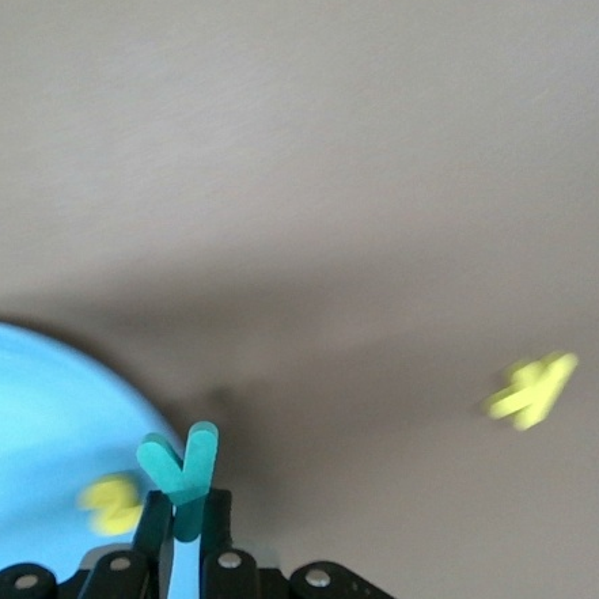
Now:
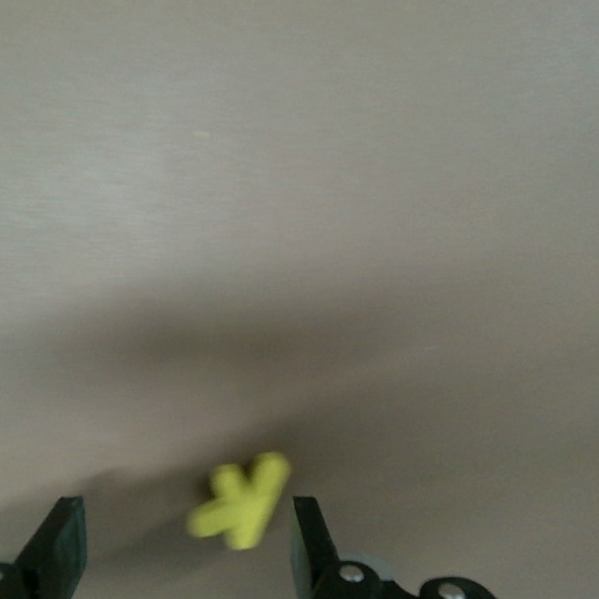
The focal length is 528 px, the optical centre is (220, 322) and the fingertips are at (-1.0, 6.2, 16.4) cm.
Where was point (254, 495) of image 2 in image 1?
[546, 381]
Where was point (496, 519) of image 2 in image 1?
out of view
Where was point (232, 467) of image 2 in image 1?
[532, 361]
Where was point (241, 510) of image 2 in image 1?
[533, 393]
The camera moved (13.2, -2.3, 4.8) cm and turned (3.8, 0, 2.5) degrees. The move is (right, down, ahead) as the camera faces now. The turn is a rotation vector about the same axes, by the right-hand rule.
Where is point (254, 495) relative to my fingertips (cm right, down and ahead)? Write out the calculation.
Match in image 1: (546, 381)
Lens distortion: small
With the camera's turn undone = (546, 381) rotated by (-3.8, 0, -2.5) degrees = (552, 402)
Disparity in x = 552 - 254 = 298 px
Pixels from centre = 552 - 220 = 332 px
Depth = (focal length * move right - pixels from centre * move ahead) / disparity = (528 * 13.2 - 332 * 4.8) / 298 = (6969.6 - 1593.6) / 298 = 5376 / 298 = 18.0 cm
Right of the camera = (x - centre x) * depth / focal length = (254 - 220) * 18.0 / 528 = 1.2 cm
Down from the camera = (y - centre y) * depth / focal length = (495 - 322) * 18.0 / 528 = 5.9 cm
From the fingertips = (right, down, depth) - fingertips = (1.2, 5.9, 18.0) - (-1.0, 6.2, 16.4) = (2.2, -0.3, 1.6) cm
Would closing now pinch that exact spot? no
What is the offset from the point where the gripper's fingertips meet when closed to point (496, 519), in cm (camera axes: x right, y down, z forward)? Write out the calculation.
Match in image 1: out of view, so can't triangulate
Depth by eye ~ 19.2 cm
Right of the camera ~ 10.2 cm
Down from the camera ~ 7.3 cm
From the fingertips = (right, down, depth) - fingertips = (10.2, 7.3, 19.2) - (-1.0, 6.2, 16.4) = (11.2, 1.1, 2.8) cm
Would closing now pinch that exact spot? no
